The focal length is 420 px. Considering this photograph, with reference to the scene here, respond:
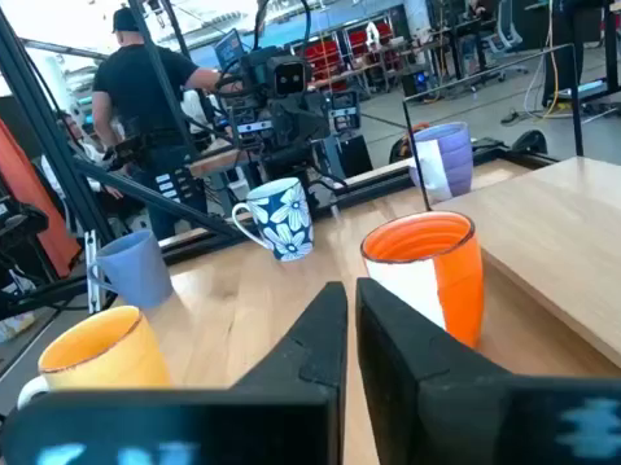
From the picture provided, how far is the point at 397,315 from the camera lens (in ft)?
0.28

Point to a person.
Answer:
(143, 91)

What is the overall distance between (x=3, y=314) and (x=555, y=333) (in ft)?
2.87

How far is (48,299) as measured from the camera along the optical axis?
78.4 centimetres

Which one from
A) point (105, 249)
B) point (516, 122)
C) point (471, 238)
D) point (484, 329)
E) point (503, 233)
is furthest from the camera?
point (516, 122)

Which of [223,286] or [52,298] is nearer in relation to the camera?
[223,286]

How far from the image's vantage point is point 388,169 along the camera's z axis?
0.91m

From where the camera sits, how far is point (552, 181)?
48.2 centimetres

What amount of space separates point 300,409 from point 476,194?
1.715 ft

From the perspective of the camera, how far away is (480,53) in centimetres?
427.6

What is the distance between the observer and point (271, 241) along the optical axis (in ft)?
2.00

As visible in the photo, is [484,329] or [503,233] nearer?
[484,329]

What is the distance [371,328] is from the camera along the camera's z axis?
87 millimetres

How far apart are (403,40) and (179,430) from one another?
4.83m

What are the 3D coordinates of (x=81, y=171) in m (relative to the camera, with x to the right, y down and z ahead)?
(-0.386, -0.103, 0.702)

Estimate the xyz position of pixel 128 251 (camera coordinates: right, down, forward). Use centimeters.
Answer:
(-25.5, 2.7, 58.8)

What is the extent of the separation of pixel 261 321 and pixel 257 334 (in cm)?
2.6

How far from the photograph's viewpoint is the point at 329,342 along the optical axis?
7.3 cm
